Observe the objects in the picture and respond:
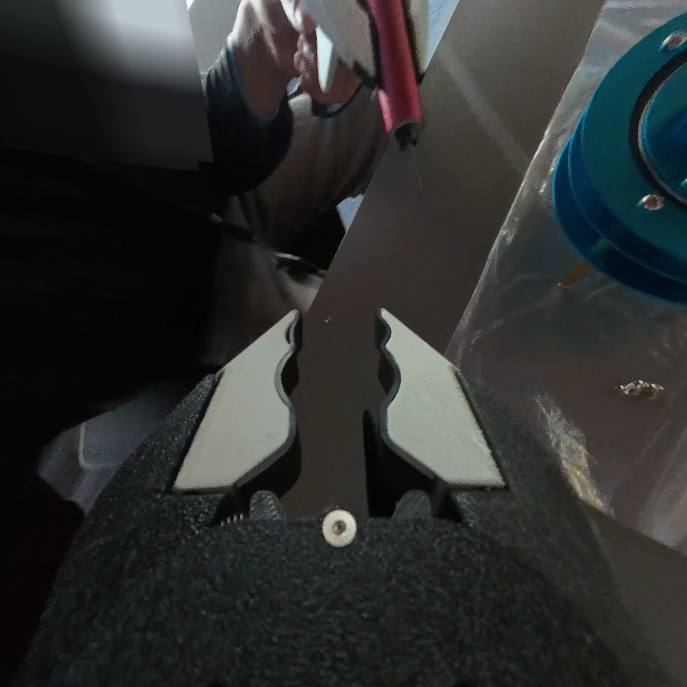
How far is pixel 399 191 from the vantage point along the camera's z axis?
8.74 inches

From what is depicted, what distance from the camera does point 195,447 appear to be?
70mm

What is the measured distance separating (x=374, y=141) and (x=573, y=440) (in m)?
0.467

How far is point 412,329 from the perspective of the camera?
0.198m

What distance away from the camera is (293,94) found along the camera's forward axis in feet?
1.412

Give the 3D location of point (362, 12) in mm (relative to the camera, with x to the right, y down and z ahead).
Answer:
(10, -168, 146)

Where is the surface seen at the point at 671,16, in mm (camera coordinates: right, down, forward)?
(209, -209, 185)

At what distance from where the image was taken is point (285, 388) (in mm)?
99

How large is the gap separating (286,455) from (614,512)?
18.2 centimetres

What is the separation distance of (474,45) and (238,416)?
323 mm

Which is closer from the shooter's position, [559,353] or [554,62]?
[559,353]

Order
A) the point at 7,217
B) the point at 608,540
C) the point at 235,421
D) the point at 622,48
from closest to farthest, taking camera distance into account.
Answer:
the point at 235,421
the point at 608,540
the point at 622,48
the point at 7,217

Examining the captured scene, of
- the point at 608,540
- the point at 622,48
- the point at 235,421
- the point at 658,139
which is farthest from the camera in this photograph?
the point at 622,48

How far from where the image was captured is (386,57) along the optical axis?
0.149 meters

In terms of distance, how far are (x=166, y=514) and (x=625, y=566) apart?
210 mm

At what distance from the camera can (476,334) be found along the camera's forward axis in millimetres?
186

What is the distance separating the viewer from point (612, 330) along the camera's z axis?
0.166 metres

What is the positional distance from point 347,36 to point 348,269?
0.125 m

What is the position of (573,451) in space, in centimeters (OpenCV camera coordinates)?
(12.5, 5.9, 16.0)

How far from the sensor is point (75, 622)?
0.045 metres

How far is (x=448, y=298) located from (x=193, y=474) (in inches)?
6.99

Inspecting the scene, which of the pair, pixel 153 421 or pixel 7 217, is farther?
pixel 153 421

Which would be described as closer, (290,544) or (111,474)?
(290,544)
